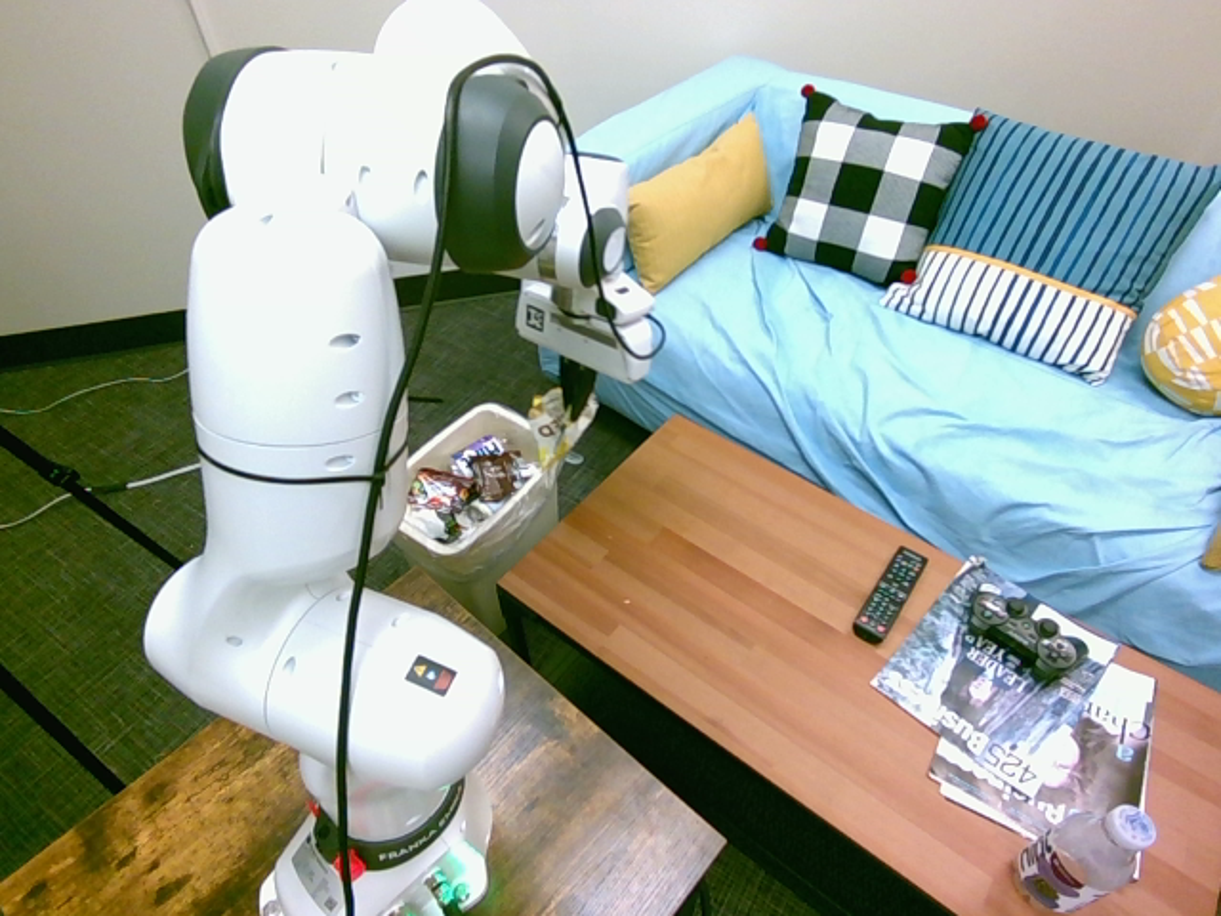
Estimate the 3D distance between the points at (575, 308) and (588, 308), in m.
0.018
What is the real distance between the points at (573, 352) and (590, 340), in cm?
3.6
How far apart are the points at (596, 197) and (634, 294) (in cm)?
14.1
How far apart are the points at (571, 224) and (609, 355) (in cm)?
20.0
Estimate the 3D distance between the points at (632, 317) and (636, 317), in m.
0.007
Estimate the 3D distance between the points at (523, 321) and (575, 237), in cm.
25.3
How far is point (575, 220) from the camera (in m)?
0.759
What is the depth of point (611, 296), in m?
0.873
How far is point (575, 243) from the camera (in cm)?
75.9
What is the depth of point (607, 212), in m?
0.773
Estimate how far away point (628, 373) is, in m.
0.910
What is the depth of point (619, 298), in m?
0.874
